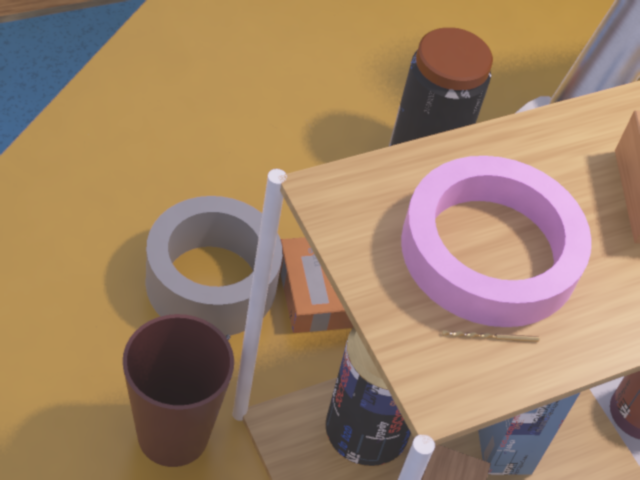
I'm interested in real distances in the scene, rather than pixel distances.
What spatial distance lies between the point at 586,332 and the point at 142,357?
1.120 feet

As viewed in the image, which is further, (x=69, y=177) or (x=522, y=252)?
(x=69, y=177)

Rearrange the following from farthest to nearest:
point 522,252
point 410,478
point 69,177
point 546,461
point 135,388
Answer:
1. point 69,177
2. point 546,461
3. point 135,388
4. point 522,252
5. point 410,478

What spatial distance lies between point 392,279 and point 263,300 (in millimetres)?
154

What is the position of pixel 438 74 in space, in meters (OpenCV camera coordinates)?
(0.097, -0.136, 0.993)

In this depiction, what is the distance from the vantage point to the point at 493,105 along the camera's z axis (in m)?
1.192

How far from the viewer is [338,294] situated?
0.679m

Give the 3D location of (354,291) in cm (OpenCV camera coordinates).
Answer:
(1.9, 2.9, 67.6)

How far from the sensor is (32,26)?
235.6cm

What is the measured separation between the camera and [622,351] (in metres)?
0.675

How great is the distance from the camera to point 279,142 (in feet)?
3.692

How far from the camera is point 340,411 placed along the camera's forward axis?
0.888m

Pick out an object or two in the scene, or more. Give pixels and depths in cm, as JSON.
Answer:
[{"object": "jar", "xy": [443, 85], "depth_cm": 99.9}]

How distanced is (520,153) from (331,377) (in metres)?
0.299

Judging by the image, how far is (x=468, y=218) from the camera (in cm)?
71.9

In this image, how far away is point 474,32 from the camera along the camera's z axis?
125.4 centimetres

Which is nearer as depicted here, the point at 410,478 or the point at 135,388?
the point at 410,478

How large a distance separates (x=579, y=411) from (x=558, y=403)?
0.139 m
